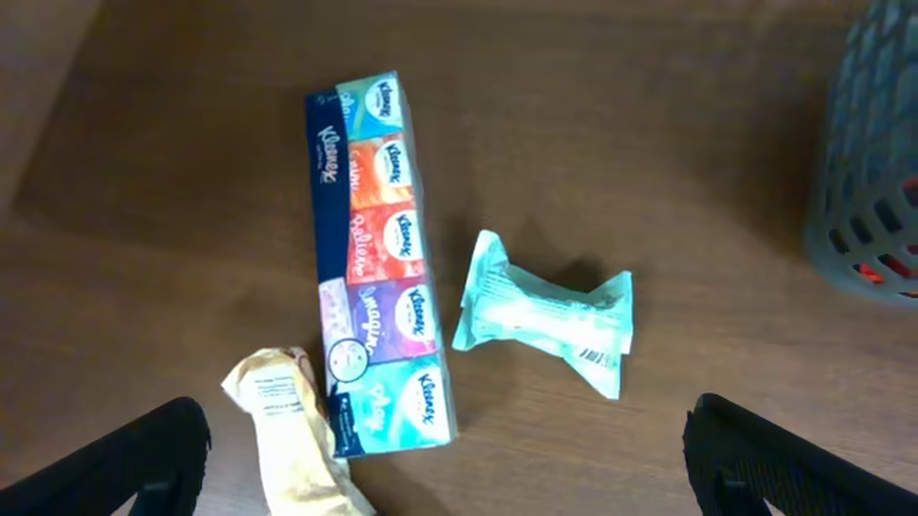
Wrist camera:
When handing tools across in bottom-to-top image order, which of the cream packet @ (287, 429) or the Kleenex tissue pack @ (376, 258) passes over last? Format: JSON
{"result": "the Kleenex tissue pack"}
To protect a centred gripper from the cream packet @ (287, 429), on which side should a bumper pad go, right or left? Format: JSON
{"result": "left"}
Plotting raw top-origin pixel (x, y) centers on a standard y-up chart, which point sits nearer the chart's top, the cream packet @ (287, 429) or the Kleenex tissue pack @ (376, 258)? Format: JSON
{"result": "the cream packet"}
If the camera had to face away from the cream packet @ (287, 429), which way would it rotate, left or right? Format: JSON
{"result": "right"}
To put the Kleenex tissue pack @ (376, 258) on the opposite side of the teal packet @ (552, 311) in the camera's view, should it be moved right or left? Format: JSON
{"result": "right"}
